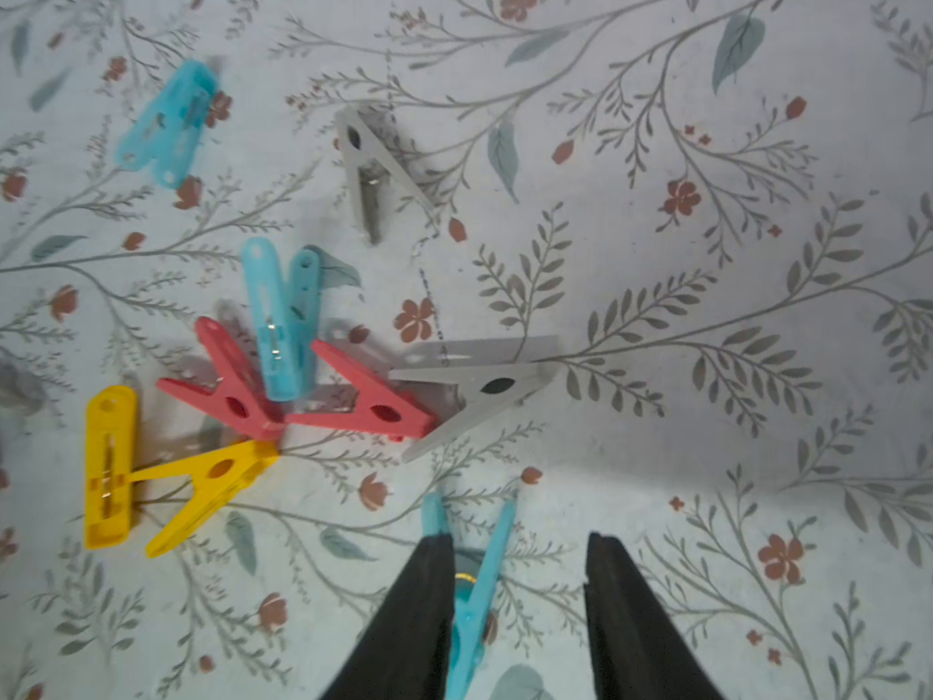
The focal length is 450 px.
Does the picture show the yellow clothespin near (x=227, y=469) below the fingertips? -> no
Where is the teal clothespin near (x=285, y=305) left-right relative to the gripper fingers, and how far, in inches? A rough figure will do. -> 3 inches to the left
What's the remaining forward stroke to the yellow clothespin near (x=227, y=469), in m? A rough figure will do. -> 0.06 meters
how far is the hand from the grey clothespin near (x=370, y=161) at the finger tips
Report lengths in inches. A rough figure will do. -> 6 inches
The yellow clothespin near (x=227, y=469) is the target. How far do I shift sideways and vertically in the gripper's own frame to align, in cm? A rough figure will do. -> 11 centimeters to the left / 4 centimeters down
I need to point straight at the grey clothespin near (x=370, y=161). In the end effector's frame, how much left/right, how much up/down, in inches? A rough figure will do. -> 2 inches to the left / 2 inches up
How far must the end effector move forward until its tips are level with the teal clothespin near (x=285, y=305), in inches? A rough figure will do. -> 3 inches
